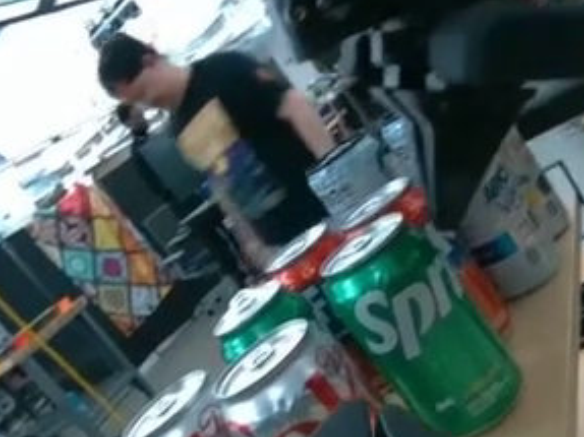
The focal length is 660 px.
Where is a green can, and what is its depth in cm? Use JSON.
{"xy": [393, 289], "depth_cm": 32.6}
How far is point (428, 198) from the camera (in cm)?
33.2
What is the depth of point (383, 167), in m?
0.460
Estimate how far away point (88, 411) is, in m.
4.221
